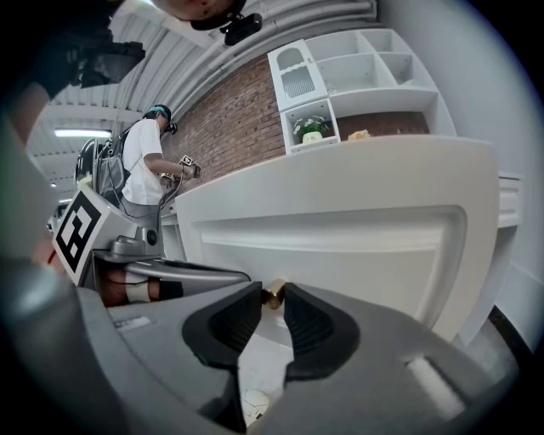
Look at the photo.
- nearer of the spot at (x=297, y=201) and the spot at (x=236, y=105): spot at (x=297, y=201)
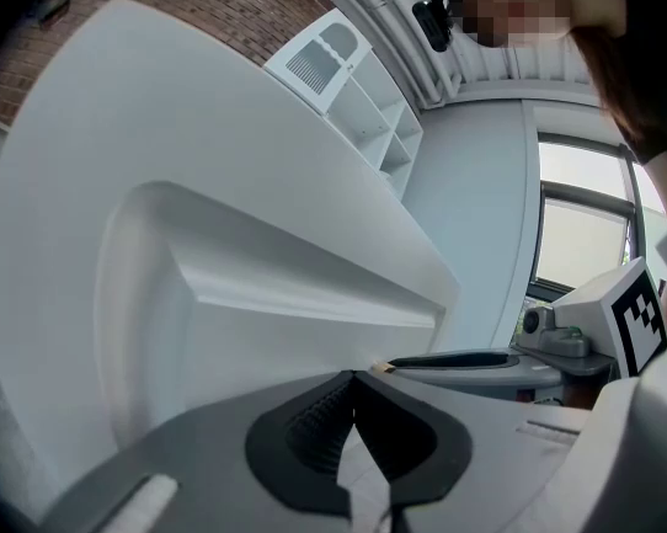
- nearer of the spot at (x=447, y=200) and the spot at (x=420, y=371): spot at (x=420, y=371)
